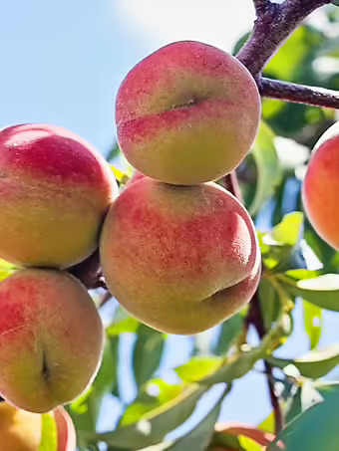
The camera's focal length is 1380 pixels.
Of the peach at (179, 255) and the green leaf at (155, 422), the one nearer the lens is the peach.
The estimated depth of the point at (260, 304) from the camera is 802 mm.
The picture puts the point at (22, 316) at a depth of 599 mm.
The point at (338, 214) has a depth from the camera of 690 mm.
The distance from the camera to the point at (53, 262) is 619 mm.
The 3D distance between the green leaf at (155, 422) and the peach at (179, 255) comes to 185 mm.
